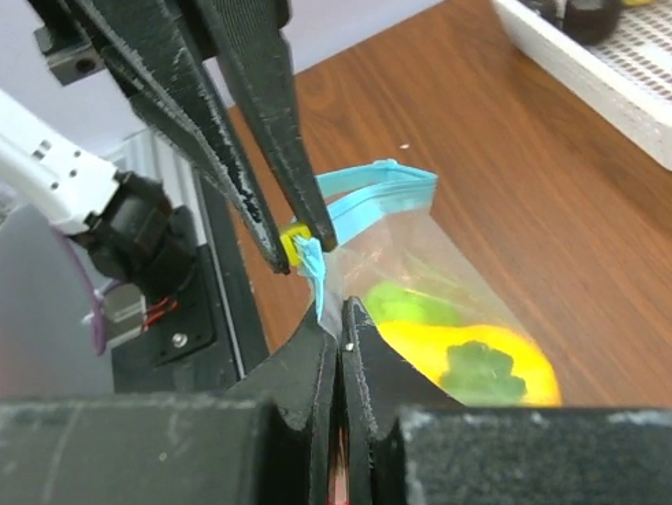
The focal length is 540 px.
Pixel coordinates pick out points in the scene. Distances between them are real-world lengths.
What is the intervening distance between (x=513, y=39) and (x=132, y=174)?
1.480 feet

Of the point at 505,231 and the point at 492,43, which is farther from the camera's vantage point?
the point at 492,43

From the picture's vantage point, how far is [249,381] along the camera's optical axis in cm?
8.8

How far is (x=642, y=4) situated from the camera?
1.950 ft

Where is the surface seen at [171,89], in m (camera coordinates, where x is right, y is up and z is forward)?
(-0.037, 0.037, 0.122)

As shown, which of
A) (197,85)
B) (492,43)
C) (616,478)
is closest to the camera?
(616,478)

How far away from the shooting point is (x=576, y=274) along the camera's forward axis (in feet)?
1.509

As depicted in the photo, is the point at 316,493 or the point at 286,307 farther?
the point at 286,307

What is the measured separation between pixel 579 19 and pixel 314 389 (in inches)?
23.90

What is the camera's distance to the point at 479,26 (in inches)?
26.71

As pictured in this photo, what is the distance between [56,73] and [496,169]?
0.460m

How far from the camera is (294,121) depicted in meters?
0.133

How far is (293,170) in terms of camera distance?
0.134 metres

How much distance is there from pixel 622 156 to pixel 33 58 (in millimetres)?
684

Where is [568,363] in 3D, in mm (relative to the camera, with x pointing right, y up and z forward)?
(184, -88, 423)

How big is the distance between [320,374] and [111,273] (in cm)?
47.2

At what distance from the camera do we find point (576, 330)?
1.425 ft

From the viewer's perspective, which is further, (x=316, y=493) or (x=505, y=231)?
(x=505, y=231)

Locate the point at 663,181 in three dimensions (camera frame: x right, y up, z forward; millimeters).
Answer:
(298, 65, 481)

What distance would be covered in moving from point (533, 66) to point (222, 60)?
1.876 feet

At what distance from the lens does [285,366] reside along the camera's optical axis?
94 millimetres

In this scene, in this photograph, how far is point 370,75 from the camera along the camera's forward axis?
69.4 cm

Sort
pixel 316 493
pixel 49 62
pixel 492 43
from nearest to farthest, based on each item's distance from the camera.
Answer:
pixel 316 493
pixel 49 62
pixel 492 43
